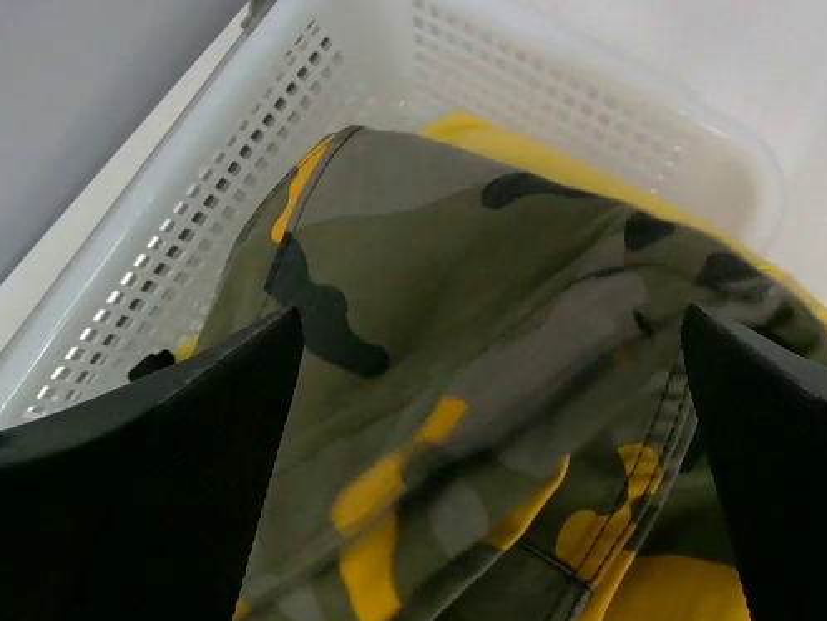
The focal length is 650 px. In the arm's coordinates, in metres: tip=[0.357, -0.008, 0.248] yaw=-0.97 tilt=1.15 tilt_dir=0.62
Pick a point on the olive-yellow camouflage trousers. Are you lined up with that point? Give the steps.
Olive-yellow camouflage trousers: at (492, 322)
Going straight down, the gripper lands at: (512, 381)
Gap right in the image ≈ -0.005 m
Gap up in the image ≈ 0.016 m
Image right, in the arm's axes = (cos(yaw), sin(yaw)) = (cos(-0.97), sin(-0.97)) = (0.565, -0.825)
Image up, in the arm's axes = (-sin(yaw), cos(yaw)) = (0.825, 0.565)
Move = gap right × image right + gap up × image up = -0.005 × (0.565, -0.825) + 0.016 × (0.825, 0.565) = (0.010, 0.013) m
Target = tip + move = (0.357, -0.008) + (0.010, 0.013) = (0.367, 0.005) m
Length of the move = √(0.010² + 0.013²) = 0.016 m
Lined up (within 0.02 m)? 0.016 < 0.02, so yes
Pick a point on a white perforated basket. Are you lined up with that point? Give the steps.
White perforated basket: at (508, 22)
Going straight down, the gripper lands at: (512, 381)
Gap right in the image ≈ 0.002 m
Gap up in the image ≈ 0.169 m
Image right, in the arm's axes = (cos(yaw), sin(yaw)) = (cos(-0.97), sin(-0.97)) = (0.565, -0.825)
Image up, in the arm's axes = (-sin(yaw), cos(yaw)) = (0.825, 0.565)
Move = gap right × image right + gap up × image up = 0.002 × (0.565, -0.825) + 0.169 × (0.825, 0.565) = (0.141, 0.094) m
Target = tip + move = (0.357, -0.008) + (0.141, 0.094) = (0.498, 0.086) m
Length of the move = √(0.141² + 0.094²) = 0.169 m
Lined up (within 0.02 m)? 0.169 ≥ 0.02, so no
